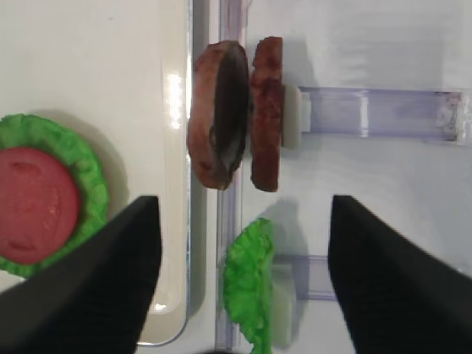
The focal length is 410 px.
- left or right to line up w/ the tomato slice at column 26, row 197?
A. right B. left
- B
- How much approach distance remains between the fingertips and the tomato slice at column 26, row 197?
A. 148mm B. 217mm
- A
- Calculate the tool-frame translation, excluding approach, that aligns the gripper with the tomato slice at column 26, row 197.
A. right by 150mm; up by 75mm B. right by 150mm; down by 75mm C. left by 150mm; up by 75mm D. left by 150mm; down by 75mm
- D
